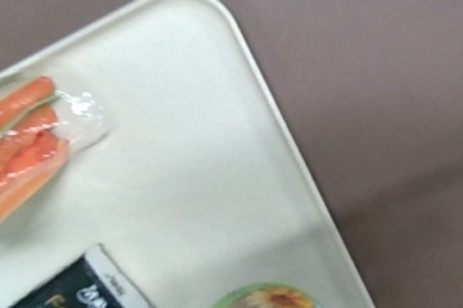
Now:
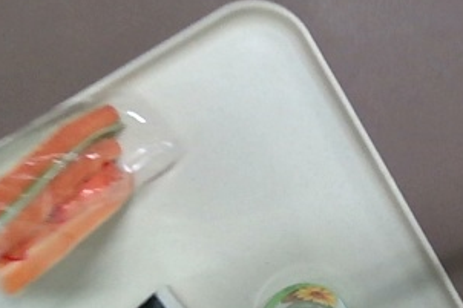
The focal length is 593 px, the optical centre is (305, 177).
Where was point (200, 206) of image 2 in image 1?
[130, 175]
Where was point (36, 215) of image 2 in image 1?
out of view
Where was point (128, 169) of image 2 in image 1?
[63, 137]
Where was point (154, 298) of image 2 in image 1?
[83, 259]
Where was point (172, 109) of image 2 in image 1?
[105, 83]
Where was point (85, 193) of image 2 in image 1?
[14, 169]
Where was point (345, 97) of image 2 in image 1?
[270, 85]
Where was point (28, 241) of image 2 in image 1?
out of view
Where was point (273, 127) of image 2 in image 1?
[200, 109]
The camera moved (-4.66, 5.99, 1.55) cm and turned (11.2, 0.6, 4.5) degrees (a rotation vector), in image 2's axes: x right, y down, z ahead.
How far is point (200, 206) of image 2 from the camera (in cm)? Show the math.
Match in image 1: (130, 175)
Lens distortion: small
Corrected for the turn = (130, 175) rotated by (-11.2, -0.6, -4.5) degrees = (124, 307)
Disparity in y = 307 - 206 = 101 px
Pixels from centre = 307 - 177 = 130 px
Depth = (focal length * move down - pixels from centre * move ahead) / disparity = (593 * 5.99 - 130 * 1.55) / 101 = (3552.07 - 201.5) / 101 = 3350.57 / 101 = 33.2 cm
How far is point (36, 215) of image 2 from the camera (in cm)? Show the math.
Match in image 1: out of view, so can't triangulate
Depth ≈ 25.3 cm
